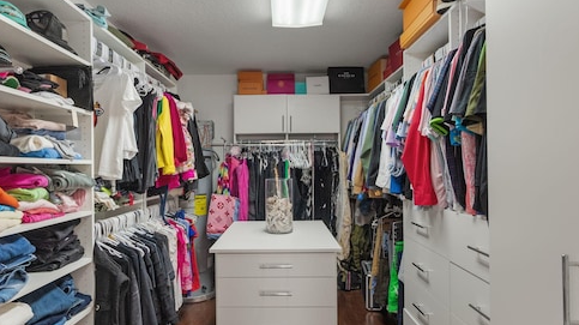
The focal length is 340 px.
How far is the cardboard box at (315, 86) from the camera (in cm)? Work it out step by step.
Opposite edges: (305, 85), (329, 85)
Physical size ≈ 26.6 cm
Apparent size = 329 − 305 = 24 px
Distance from the camera = focal length × physical size ÷ apparent size = 340 × 26.6 ÷ 24 = 376.8 cm
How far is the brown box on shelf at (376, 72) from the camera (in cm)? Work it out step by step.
Opposite edges: (386, 57), (368, 92)
Physical size ≈ 41.0 cm
Apparent size = √((386 − 368)² + (92 − 57)²) = 39 px
Distance from the camera = focal length × physical size ÷ apparent size = 340 × 41.0 ÷ 39 = 357.4 cm
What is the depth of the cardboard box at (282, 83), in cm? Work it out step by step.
Opposite edges: (266, 83), (295, 83)
Physical size ≈ 32.5 cm
Apparent size = 295 − 266 = 29 px
Distance from the camera = focal length × physical size ÷ apparent size = 340 × 32.5 ÷ 29 = 381.0 cm
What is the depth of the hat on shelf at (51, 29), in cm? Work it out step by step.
Opposite edges: (27, 24), (76, 52)
Physical size ≈ 25.2 cm
Apparent size = √((76 − 27)² + (52 − 24)²) = 56 px
Distance from the camera = focal length × physical size ÷ apparent size = 340 × 25.2 ÷ 56 = 153.0 cm
